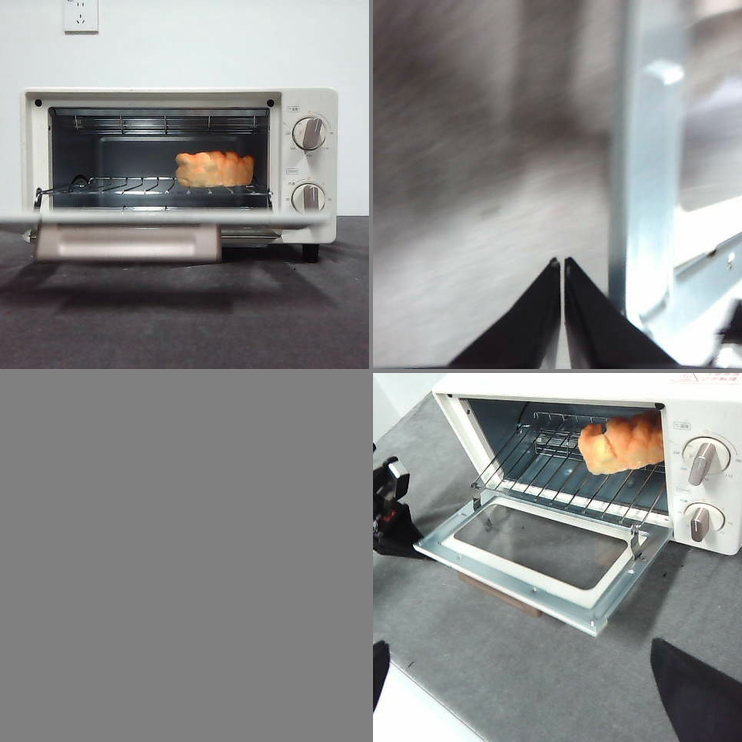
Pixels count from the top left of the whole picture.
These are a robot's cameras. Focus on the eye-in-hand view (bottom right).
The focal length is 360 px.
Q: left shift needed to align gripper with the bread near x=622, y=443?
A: no
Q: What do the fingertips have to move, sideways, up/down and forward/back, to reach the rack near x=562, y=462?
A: right 5.9 centimeters, up 2.2 centimeters, forward 42.1 centimeters
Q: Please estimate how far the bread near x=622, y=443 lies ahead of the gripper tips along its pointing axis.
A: 27.8 centimeters
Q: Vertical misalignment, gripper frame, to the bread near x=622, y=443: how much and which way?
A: up 5.4 centimeters
